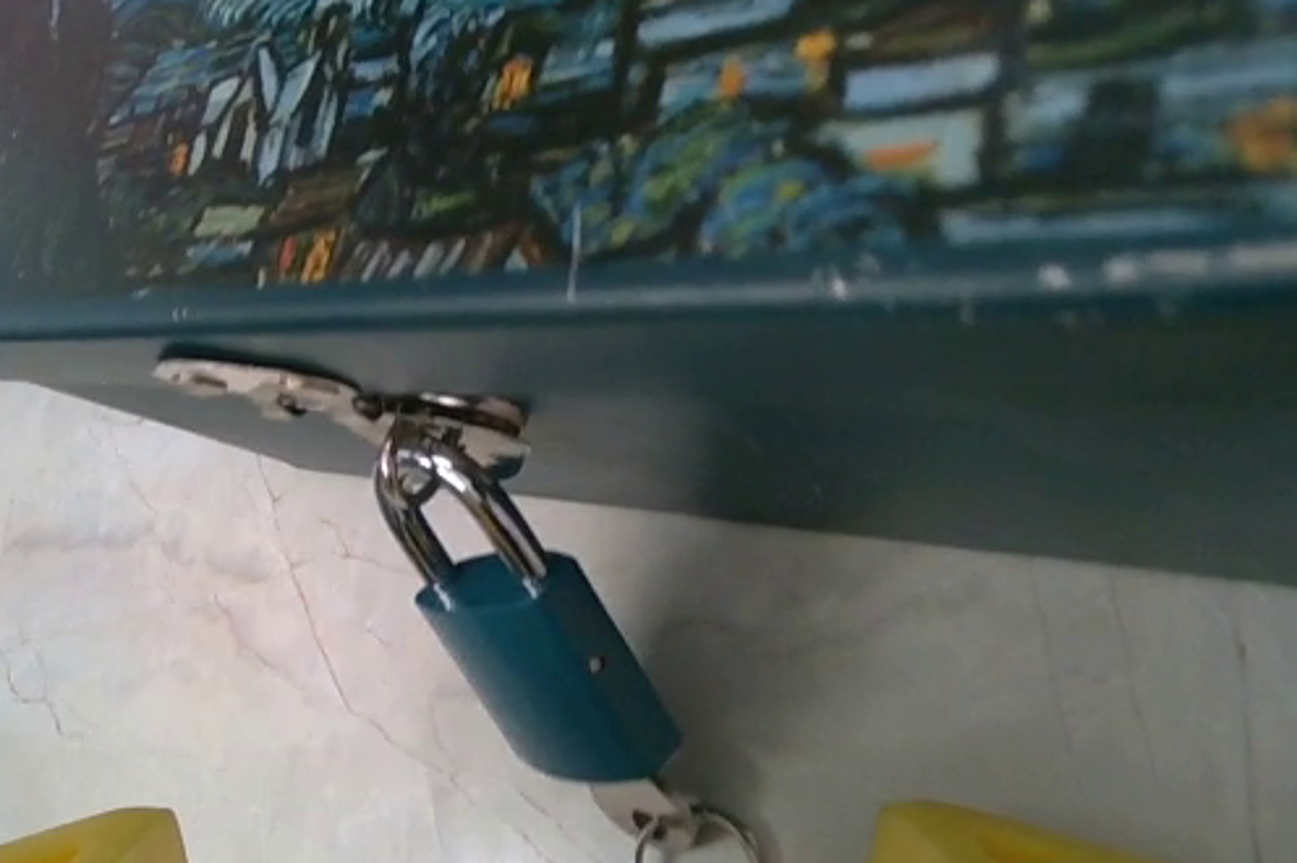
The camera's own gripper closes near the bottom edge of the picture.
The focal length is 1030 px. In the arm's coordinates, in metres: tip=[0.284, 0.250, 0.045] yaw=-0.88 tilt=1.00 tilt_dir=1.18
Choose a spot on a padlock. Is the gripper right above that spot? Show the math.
Padlock: pixel (516, 613)
Where the gripper would land: (706, 861)
Offset right in the picture ≈ 0.002 m
Offset up in the picture ≈ 0.022 m
Picture right, in the arm's axes = (cos(yaw), sin(yaw)) = (cos(-0.88), sin(-0.88)) = (0.637, -0.771)
Picture up, in the arm's axes = (-sin(yaw), cos(yaw)) = (0.771, 0.637)
Move = offset right × picture right + offset up × picture up = 0.002 × (0.637, -0.771) + 0.022 × (0.771, 0.637) = (0.018, 0.012) m
Goal = tip + move = (0.284, 0.250) + (0.018, 0.012) = (0.302, 0.262) m
Length of the move = √(0.018² + 0.012²) = 0.022 m
Lined up (within 0.02 m)? 0.022 ≥ 0.02, so no
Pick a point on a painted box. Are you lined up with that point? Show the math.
Painted box: pixel (890, 186)
Where the gripper would land: (706, 861)
Offset right in the picture ≈ 0.050 m
Offset up in the picture ≈ 0.026 m
Picture right, in the arm's axes = (cos(yaw), sin(yaw)) = (cos(-0.88), sin(-0.88)) = (0.637, -0.771)
Picture up, in the arm's axes = (-sin(yaw), cos(yaw)) = (0.771, 0.637)
Move = offset right × picture right + offset up × picture up = 0.050 × (0.637, -0.771) + 0.026 × (0.771, 0.637) = (0.052, -0.022) m
Goal = tip + move = (0.284, 0.250) + (0.052, -0.022) = (0.336, 0.228) m
Length of the move = √(0.052² + (-0.022)²) = 0.056 m
Lined up (within 0.02 m)? 0.056 ≥ 0.02, so no
